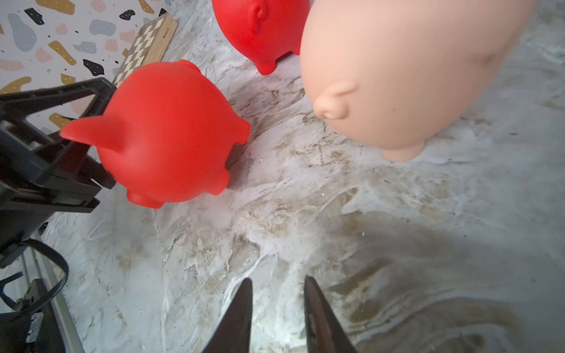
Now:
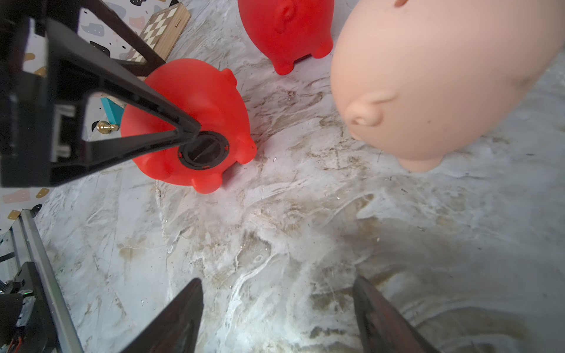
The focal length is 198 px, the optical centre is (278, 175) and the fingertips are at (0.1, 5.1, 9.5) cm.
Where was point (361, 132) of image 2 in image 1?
[334, 125]
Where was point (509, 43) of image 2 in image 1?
[463, 21]
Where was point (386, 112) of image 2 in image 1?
[350, 103]
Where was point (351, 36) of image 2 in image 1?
[312, 29]
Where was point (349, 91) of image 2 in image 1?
[315, 85]
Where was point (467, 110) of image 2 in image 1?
[430, 94]
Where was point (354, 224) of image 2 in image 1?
[339, 220]
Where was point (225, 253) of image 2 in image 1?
[216, 258]
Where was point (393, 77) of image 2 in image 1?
[351, 67]
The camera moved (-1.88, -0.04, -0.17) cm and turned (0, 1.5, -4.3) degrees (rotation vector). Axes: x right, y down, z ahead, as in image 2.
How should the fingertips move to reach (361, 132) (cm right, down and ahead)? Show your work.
In image 1: (334, 125)
Lens distortion: small
Without the rotation = (334, 125) rotated by (0, -1.5, 4.3) degrees = (332, 129)
Shift in x = 332 - 361 = -29 px
Pixels from centre = 332 - 278 = 54 px
Depth = (focal length * move right - pixels from centre * move ahead) / shift = (198 * (-1.88) - 54 * (-0.17)) / (-29) = (-372.24 - (-9.18)) / (-29) = -363.06 / (-29) = 12.5 cm
Right of the camera ~ 5.2 cm
Down from the camera ~ -2.5 cm
From the fingertips = (right, down, depth) - fingertips = (5.2, -2.5, 12.5) - (0.1, 5.1, 9.5) = (5.1, -7.6, 3.0) cm
Would the fingertips close on that exact spot? no
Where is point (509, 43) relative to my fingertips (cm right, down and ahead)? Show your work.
In image 1: (463, 21)
Lens distortion: small
Without the rotation = (463, 21) rotated by (0, -1.5, 4.3) degrees = (464, 39)
Shift in x = 464 - 509 = -45 px
Pixels from centre = 464 - 278 = 186 px
Depth = (focal length * move right - pixels from centre * move ahead) / shift = (198 * (-1.88) - 186 * (-0.17)) / (-45) = (-372.24 - (-31.62)) / (-45) = -340.62 / (-45) = 7.6 cm
Right of the camera ~ 8.8 cm
Down from the camera ~ -4.7 cm
From the fingertips = (right, down, depth) - fingertips = (8.8, -4.7, 7.6) - (0.1, 5.1, 9.5) = (8.7, -9.8, -1.9) cm
Would the fingertips close on that exact spot? no
